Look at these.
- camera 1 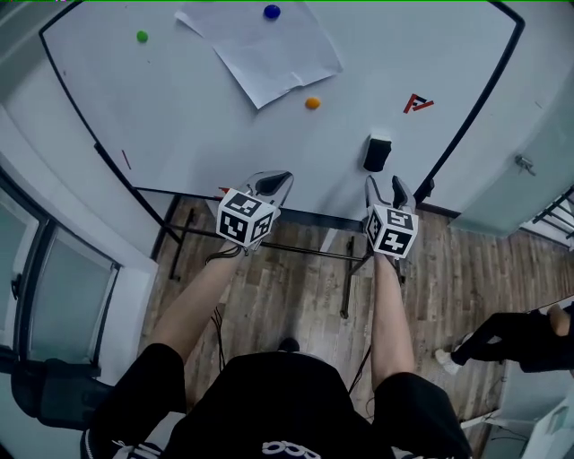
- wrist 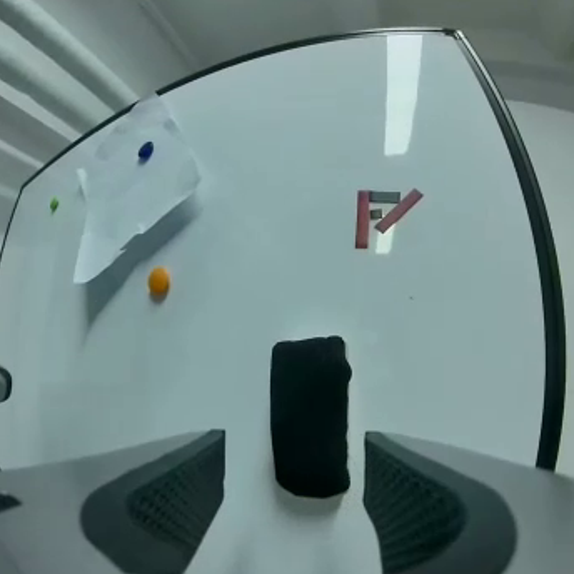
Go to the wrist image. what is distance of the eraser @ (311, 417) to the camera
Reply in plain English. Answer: In camera coordinates, the eraser @ (311, 417) has a depth of 161mm.
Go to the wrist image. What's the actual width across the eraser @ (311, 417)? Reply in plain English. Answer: The eraser @ (311, 417) is approximately 54mm in width.
